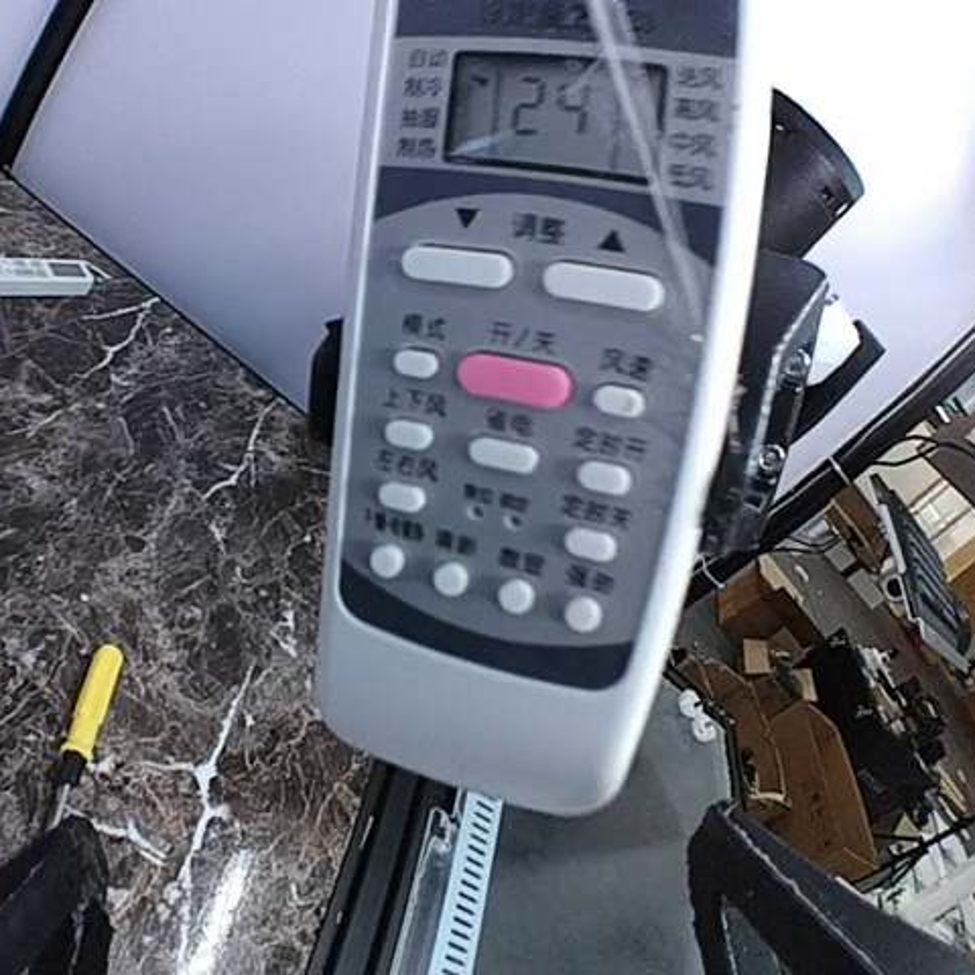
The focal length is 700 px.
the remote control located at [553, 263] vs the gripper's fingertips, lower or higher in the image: Higher.
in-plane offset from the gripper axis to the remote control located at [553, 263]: Right by 1.8 centimeters, up by 7.9 centimeters.
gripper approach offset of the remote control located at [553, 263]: 2.3 centimeters.
